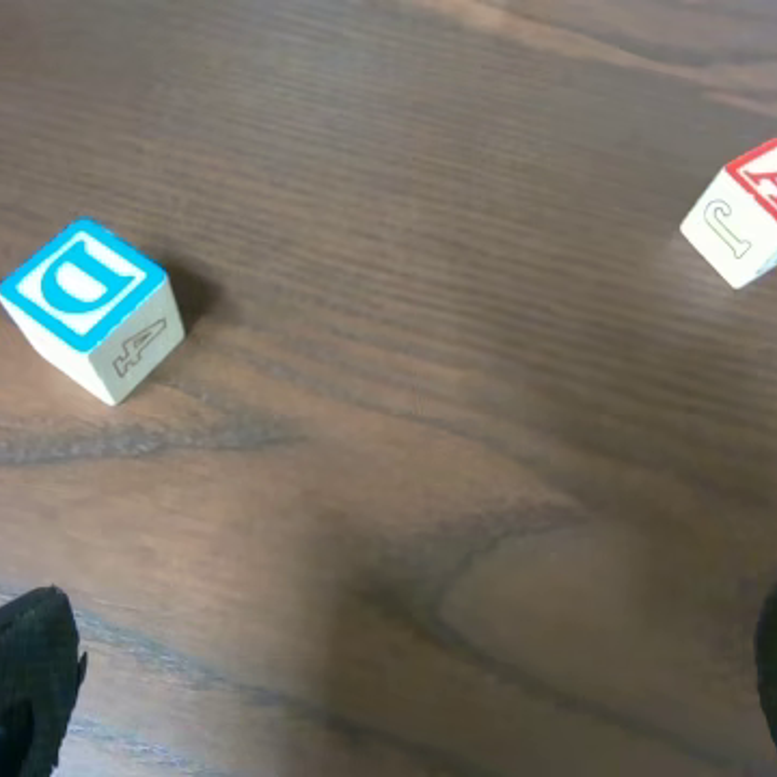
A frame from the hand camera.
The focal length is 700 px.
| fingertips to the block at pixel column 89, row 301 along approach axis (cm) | 9 |
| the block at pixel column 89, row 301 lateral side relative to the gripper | left |
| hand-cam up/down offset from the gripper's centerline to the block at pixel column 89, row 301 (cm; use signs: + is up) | 2 |
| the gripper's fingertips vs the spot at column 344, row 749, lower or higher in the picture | higher |
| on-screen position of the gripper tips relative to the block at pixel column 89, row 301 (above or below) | below |
